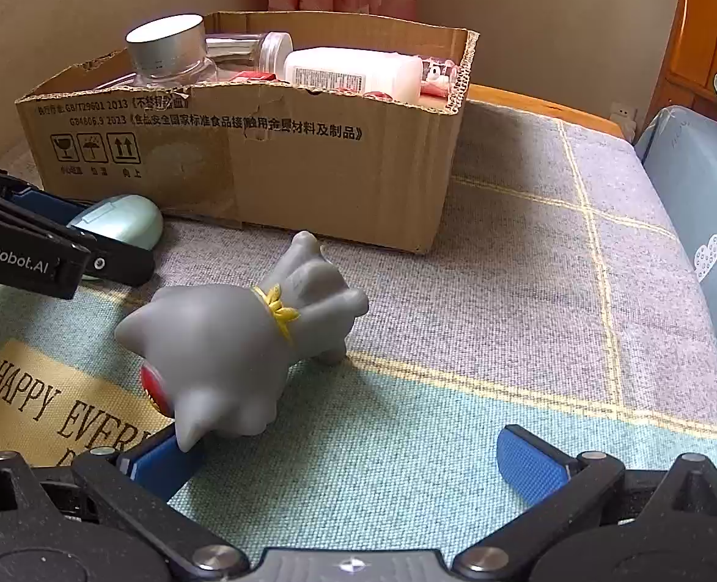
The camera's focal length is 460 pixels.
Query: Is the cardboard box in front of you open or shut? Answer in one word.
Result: Open
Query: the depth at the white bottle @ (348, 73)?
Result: Estimated at 26.9 cm.
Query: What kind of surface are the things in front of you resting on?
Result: They are resting on a table covered with a patterned cloth.
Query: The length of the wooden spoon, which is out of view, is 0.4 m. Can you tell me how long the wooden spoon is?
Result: The wooden spoon is 0.4 m long.
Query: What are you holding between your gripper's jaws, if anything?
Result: Nothing, the jaws are apart
